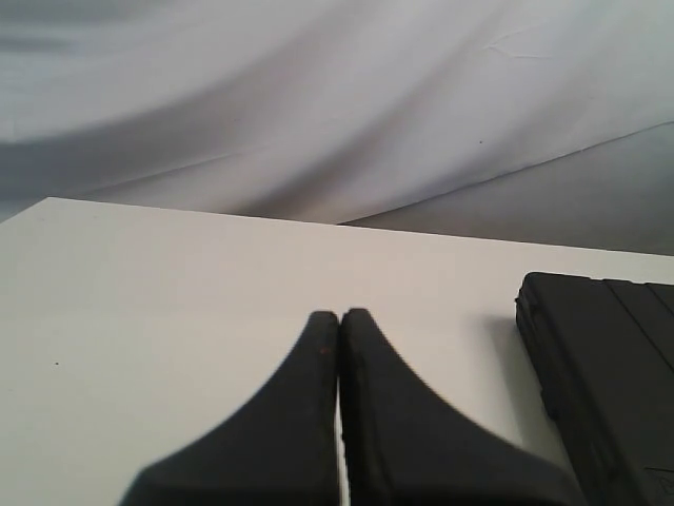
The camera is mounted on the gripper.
Prompt: how far the table at pixel (158,317) from the case at pixel (605,369)
Report lengths in mm. Format: JSON
Response: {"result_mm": 378}

Prompt: how far the spot at (204,320) from the spot at (586,414)
Report lengths in mm. Format: JSON
Response: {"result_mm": 327}

Prompt: how far the spot at (135,453) from the spot at (445,187)
Report lengths in mm. Format: JSON
Response: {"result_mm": 689}

Prompt: how far the spot at (605,305) from the spot at (222,19)
Report lengths in mm. Format: JSON
Response: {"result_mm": 708}

Prompt: For this image, determine the depth of the case at pixel (605,369). Report lengths in mm. Format: JSON
Response: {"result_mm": 356}

Prompt: Compute the depth of the table at pixel (158,317) in camera coordinates. Report lengths in mm. Format: JSON
Response: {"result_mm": 495}

Prompt: Between the spot at (204,320) and the spot at (135,453), which is at greater depth? Format: JSON
Response: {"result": "spot at (204,320)"}

Prompt: how much farther is the spot at (605,305) compared to the spot at (586,414)
Report lengths in mm. Format: JSON
Response: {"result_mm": 105}

